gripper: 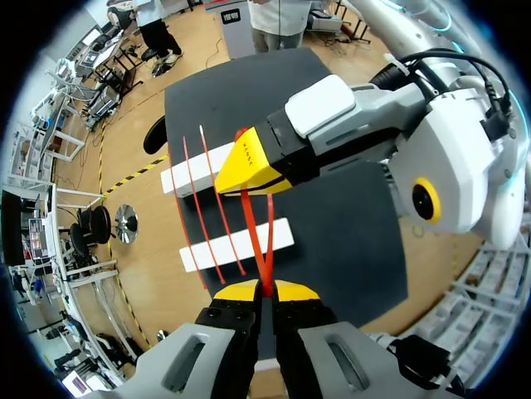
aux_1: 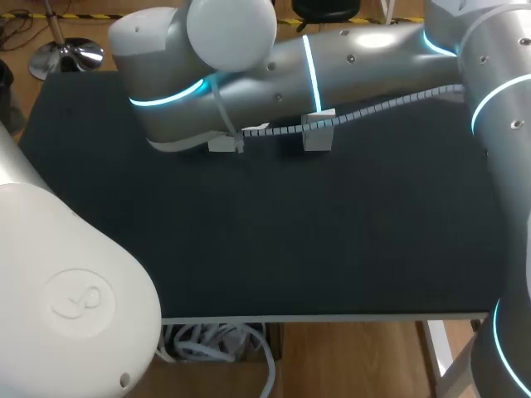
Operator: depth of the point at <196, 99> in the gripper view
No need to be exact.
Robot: ~54 centimeters.
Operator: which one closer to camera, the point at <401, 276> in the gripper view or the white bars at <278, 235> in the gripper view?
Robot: The white bars at <278, 235> in the gripper view.
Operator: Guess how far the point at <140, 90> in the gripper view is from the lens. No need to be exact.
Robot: ~139 centimeters.
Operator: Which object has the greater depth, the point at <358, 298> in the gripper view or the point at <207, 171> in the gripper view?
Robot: The point at <358, 298> in the gripper view.
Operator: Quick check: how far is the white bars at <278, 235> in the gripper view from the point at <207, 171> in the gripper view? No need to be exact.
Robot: ~23 centimeters.
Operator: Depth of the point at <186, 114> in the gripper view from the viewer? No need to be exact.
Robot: ~54 centimeters.
